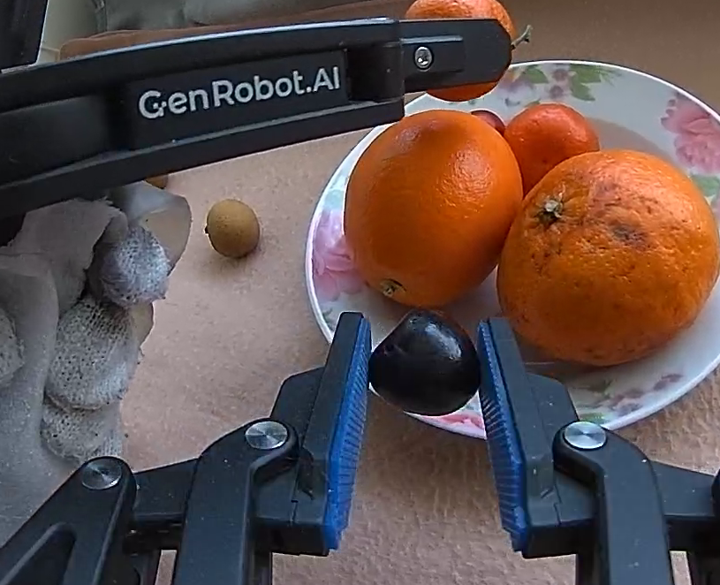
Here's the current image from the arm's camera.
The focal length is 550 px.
Along the camera's viewing axis, point [172, 148] is 0.073 m out.
Going straight from point [520, 263] to point [497, 153] covers 0.048 m.
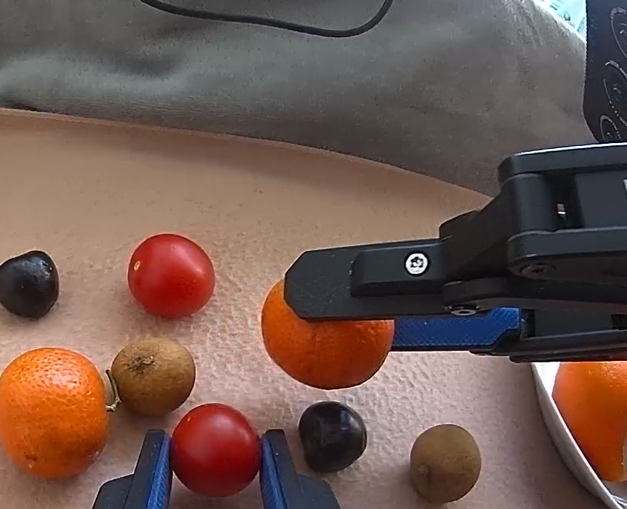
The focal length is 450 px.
Along the camera's viewing axis, point [400, 298] is 0.103 m out.
Going straight from point [478, 62] to point [85, 274] covers 0.270 m.
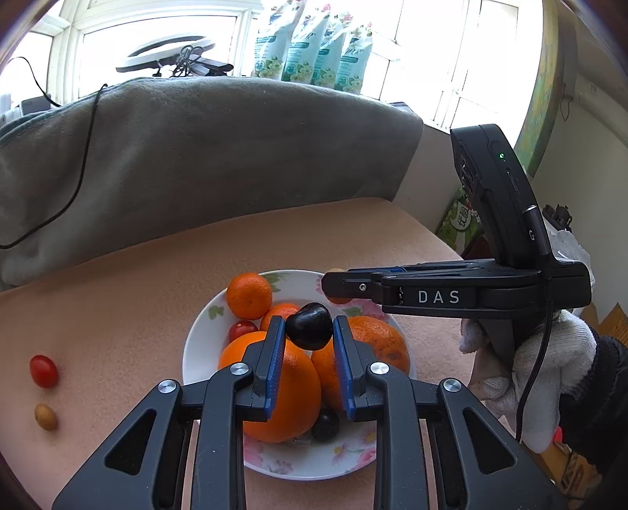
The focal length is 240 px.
Along the camera's viewing axis, point [513, 248] is 0.088 m out.
Going straight from point [209, 225] to point [269, 275] covers 0.124 m.
